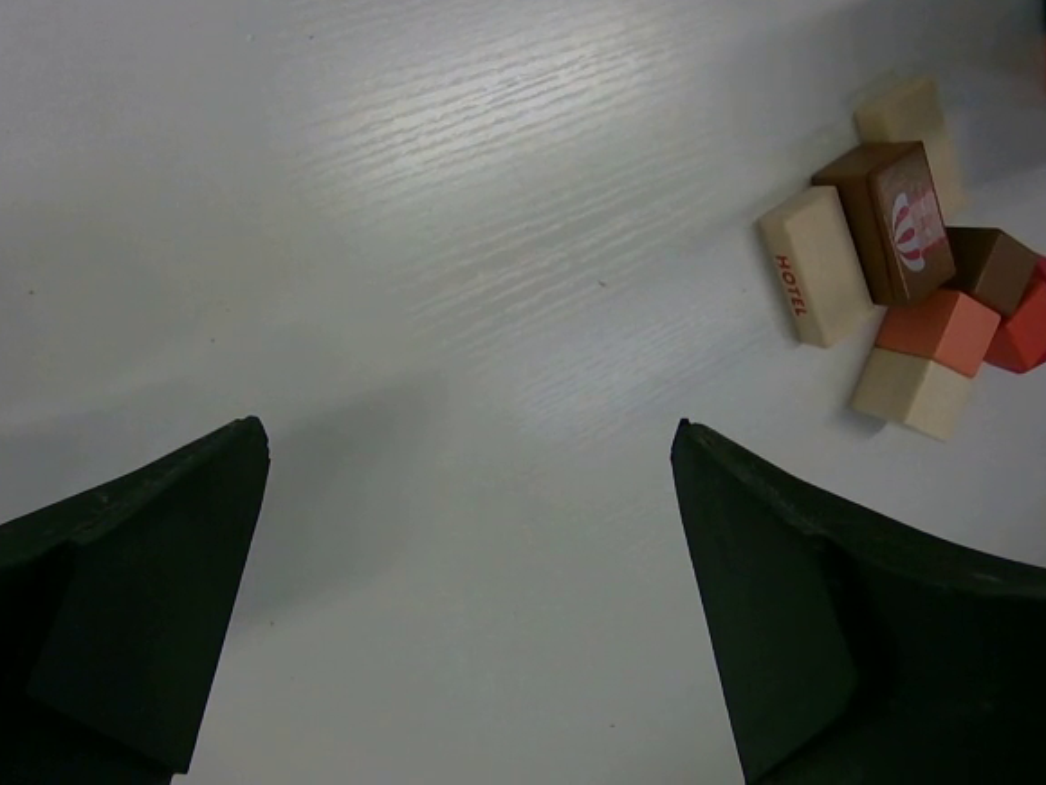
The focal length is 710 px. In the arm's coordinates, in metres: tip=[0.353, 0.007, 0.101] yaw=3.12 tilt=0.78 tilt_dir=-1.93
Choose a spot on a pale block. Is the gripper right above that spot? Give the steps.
Pale block: pixel (807, 235)
Spot straight below the gripper: (391, 369)
Offset right in the image ≈ 0.162 m
Offset up in the image ≈ 0.044 m
Image right, in the arm's axes = (cos(yaw), sin(yaw)) = (cos(3.12), sin(3.12)) = (-1.000, 0.022)
Image up, in the arm's axes = (-sin(yaw), cos(yaw)) = (-0.022, -1.000)
Move = offset right · image right + offset up · image up = 0.162 · (-1.000, 0.022) + 0.044 · (-0.022, -1.000) = (-0.163, -0.040) m
New position = tip + move = (0.353, 0.007) + (-0.163, -0.040) = (0.190, -0.033) m
Distance to move = √((-0.163)² + (-0.040)²) = 0.168 m
Lined up (within 0.02 m)? 0.168 ≥ 0.02, so no
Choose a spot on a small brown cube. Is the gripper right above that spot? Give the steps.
Small brown cube: pixel (882, 181)
Spot straight below the gripper: (391, 369)
Offset right in the image ≈ 0.183 m
Offset up in the image ≈ 0.063 m
Image right, in the arm's axes = (cos(yaw), sin(yaw)) = (cos(3.12), sin(3.12)) = (-1.000, 0.022)
Image up, in the arm's axes = (-sin(yaw), cos(yaw)) = (-0.022, -1.000)
Move = offset right · image right + offset up · image up = 0.183 · (-1.000, 0.022) + 0.063 · (-0.022, -1.000) = (-0.184, -0.059) m
New position = tip + move = (0.353, 0.007) + (-0.184, -0.059) = (0.169, -0.052) m
Distance to move = √((-0.184)² + (-0.059)²) = 0.193 m
Lined up (within 0.02 m)? 0.193 ≥ 0.02, so no
